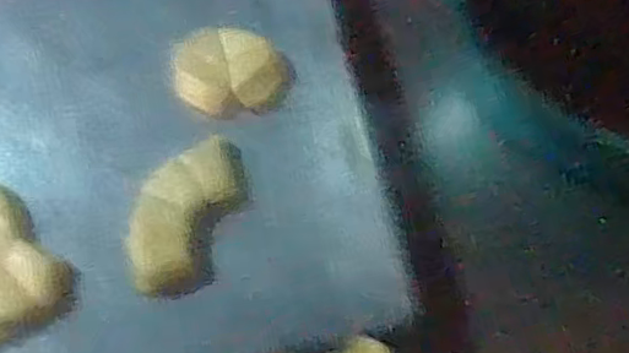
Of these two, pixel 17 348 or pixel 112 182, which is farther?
pixel 112 182

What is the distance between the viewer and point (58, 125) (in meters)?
0.593

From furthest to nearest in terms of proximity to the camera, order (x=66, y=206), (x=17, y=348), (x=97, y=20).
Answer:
(x=97, y=20) → (x=66, y=206) → (x=17, y=348)

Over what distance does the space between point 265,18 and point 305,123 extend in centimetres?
11.1

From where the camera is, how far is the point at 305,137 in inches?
23.76

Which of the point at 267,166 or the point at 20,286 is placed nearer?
the point at 20,286

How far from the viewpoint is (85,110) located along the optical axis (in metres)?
0.597

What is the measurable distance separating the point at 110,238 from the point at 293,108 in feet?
0.610

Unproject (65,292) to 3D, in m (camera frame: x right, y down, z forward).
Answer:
(-0.187, 0.087, 0.531)

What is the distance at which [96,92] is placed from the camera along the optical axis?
0.605m

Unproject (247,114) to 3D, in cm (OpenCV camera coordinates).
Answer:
(-5.7, -5.2, 59.6)

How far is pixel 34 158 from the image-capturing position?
0.580m

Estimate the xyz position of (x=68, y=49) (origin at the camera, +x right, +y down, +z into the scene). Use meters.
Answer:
(-0.219, -0.113, 0.617)

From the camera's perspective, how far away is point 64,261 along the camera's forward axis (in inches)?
21.40

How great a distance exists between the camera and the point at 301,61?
63.1 centimetres

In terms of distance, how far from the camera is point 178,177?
569 mm

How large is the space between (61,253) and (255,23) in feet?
0.860

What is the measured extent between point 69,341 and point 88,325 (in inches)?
0.68

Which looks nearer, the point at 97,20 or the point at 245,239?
the point at 245,239

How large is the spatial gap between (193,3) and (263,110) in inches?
5.22

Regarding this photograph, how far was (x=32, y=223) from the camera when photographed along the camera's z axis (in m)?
0.556

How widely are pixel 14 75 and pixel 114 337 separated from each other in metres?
0.250

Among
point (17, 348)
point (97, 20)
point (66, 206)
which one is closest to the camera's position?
point (17, 348)
